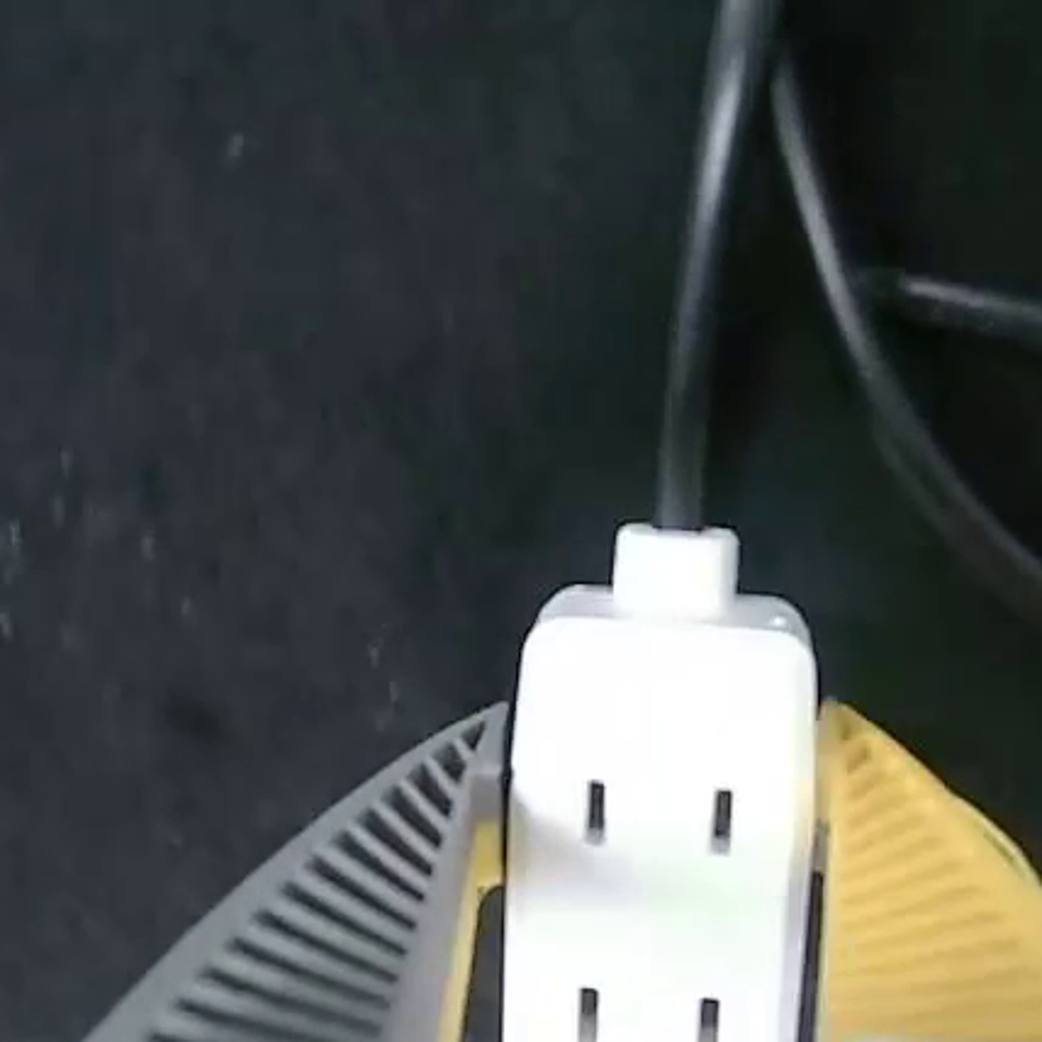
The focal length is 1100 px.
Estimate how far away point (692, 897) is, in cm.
10.3
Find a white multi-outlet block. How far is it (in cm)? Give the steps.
Pixel: (663, 792)
Edges: (509, 802), (812, 821)
Apparent span = √((812 - 509)² + (821 - 802)²) = 304 px
Physical span ≈ 2.8 cm
Distance from the camera = focal length × physical span / apparent span = 1100 × 2.8 / 304 = 10.1 cm
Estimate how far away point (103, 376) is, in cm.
11.0
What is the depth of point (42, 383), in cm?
11.1
